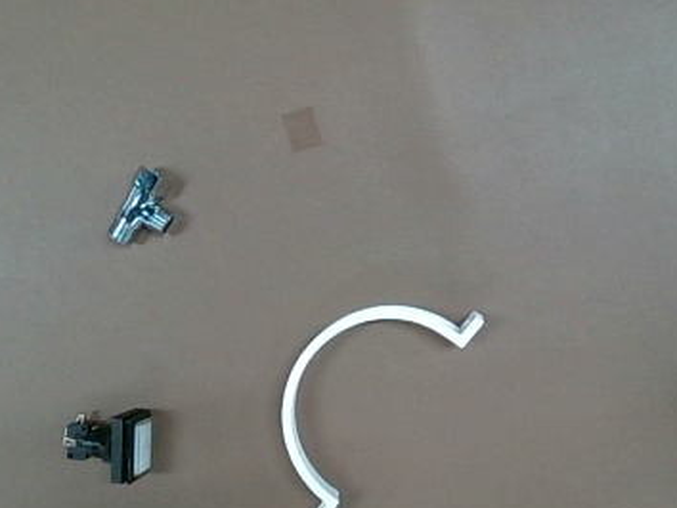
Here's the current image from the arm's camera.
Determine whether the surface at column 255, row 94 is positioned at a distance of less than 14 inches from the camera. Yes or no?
no
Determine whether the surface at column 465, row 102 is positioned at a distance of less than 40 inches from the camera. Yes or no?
yes
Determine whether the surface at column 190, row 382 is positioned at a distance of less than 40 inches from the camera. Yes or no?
yes
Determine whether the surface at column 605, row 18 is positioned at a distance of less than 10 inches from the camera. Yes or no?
no
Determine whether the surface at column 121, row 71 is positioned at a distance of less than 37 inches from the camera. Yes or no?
yes
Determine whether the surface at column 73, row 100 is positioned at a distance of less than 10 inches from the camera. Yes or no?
no
